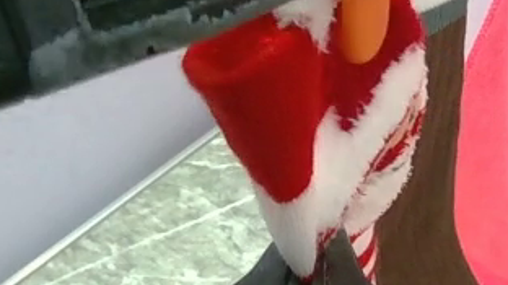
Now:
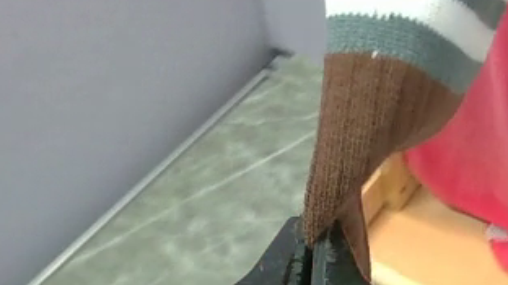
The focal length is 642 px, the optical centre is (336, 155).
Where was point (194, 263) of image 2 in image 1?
out of view
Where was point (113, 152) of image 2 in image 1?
[57, 187]
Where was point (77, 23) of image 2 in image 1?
hidden
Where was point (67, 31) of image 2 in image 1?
hidden
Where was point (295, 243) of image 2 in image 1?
on the gripper
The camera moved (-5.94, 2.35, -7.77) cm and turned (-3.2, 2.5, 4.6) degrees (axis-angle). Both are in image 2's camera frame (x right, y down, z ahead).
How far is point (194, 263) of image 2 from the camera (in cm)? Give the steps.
Match in image 1: out of view, so can't triangulate
Depth by eye: about 62.6 cm
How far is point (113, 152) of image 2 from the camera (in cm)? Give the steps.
Match in image 1: (57, 187)
Lens distortion: small
Corrected for the turn = (57, 187) rotated by (3.2, -2.5, -4.6) degrees = (26, 175)
Disparity in x = 26 - 113 = -87 px
Pixels from centre = 26 - 336 = -310 px
Depth = (focal length * move right - pixels from centre * move ahead) / disparity = (642 * (-5.94) - (-310) * (-7.77)) / (-87) = (-3813.48 - 2408.7) / (-87) = -6222.18 / (-87) = 71.5 cm
